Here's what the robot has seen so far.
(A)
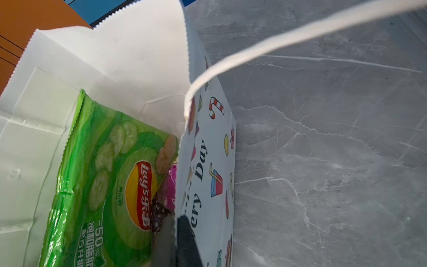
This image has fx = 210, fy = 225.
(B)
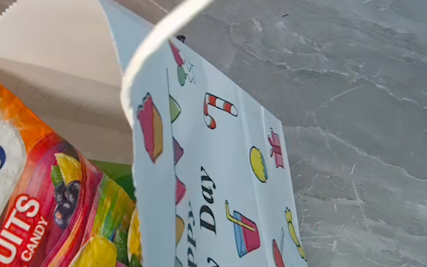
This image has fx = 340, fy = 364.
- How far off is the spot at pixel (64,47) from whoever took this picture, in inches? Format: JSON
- {"answer_in": 5.5}
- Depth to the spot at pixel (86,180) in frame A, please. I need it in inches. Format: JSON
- {"answer_in": 5.3}
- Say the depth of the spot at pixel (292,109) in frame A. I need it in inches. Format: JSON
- {"answer_in": 13.7}
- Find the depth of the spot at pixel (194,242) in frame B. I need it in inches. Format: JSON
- {"answer_in": 5.2}
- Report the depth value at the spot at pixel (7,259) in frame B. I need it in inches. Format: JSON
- {"answer_in": 4.9}
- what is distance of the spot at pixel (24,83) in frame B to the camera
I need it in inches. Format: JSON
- {"answer_in": 6.1}
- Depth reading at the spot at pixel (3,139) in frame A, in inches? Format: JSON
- {"answer_in": 4.8}
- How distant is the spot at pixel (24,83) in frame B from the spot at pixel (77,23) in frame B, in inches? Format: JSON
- {"answer_in": 2.1}
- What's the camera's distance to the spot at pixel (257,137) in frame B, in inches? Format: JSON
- {"answer_in": 8.7}
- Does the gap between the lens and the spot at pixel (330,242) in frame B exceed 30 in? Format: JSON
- {"answer": false}
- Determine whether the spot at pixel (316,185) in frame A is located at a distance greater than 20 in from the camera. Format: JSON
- {"answer": false}
